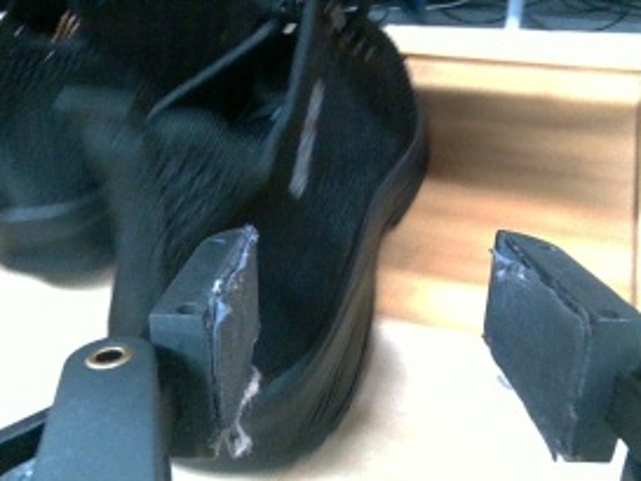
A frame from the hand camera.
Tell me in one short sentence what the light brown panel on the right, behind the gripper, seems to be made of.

It seems to be made of wood or a wood-look material.

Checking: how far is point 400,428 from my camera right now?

18.8 cm

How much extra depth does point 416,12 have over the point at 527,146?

138.8 cm

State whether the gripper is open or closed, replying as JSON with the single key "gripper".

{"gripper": "open"}

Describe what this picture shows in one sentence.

Two worn, dark gripper fingers reach toward blurry black items, one of which looks like a shoe or bag, on a pale surface beside a light wooden panel.

